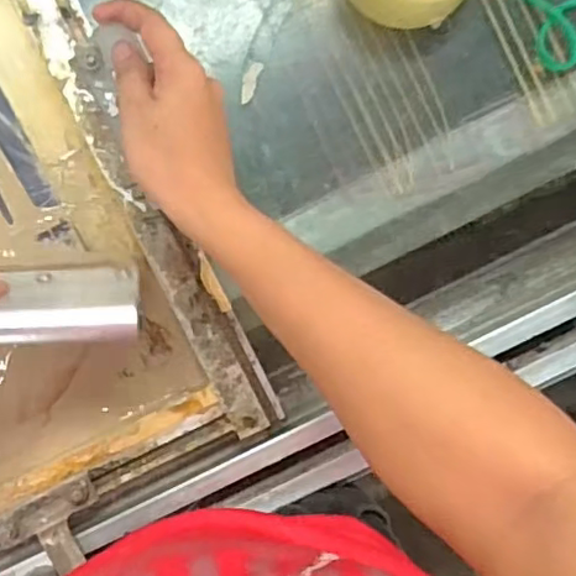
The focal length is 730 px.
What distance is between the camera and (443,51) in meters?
0.584

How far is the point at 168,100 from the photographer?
0.427 meters

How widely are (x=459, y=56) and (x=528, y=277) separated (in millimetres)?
173

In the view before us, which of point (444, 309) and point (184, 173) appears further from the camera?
point (444, 309)

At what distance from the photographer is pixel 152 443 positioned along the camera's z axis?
524mm

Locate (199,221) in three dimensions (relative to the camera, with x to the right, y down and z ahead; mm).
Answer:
(-51, -36, 414)

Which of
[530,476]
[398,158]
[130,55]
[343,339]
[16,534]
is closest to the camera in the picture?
[530,476]

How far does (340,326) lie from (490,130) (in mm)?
271

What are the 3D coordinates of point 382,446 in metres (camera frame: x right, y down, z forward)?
(0.047, 0.082, 0.376)

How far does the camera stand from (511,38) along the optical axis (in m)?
0.586

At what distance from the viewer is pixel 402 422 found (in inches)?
14.50

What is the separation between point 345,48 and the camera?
576 mm

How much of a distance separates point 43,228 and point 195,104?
168 mm

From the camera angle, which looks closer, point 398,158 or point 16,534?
point 16,534

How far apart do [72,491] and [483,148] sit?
0.400m

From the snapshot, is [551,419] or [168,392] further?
[168,392]

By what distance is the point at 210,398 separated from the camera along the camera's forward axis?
0.528 m

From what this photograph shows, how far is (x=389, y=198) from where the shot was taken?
1.896 feet

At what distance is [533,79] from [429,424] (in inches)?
13.14

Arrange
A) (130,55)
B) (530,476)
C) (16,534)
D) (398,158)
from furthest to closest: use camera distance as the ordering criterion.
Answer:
1. (398,158)
2. (16,534)
3. (130,55)
4. (530,476)

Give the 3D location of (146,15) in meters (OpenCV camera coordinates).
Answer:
(-0.088, -0.165, 0.458)

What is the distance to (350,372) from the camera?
1.259 ft

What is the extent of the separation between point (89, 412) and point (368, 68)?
33.3cm
